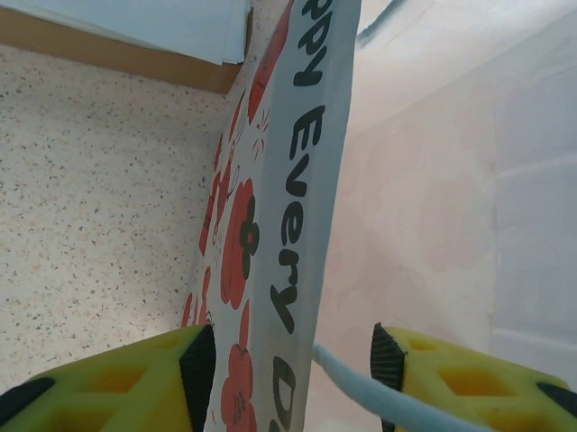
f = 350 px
Question: Hey, is the tan box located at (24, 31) within 7 in of your fingertips right now?
A) Yes
B) No
Answer: B)

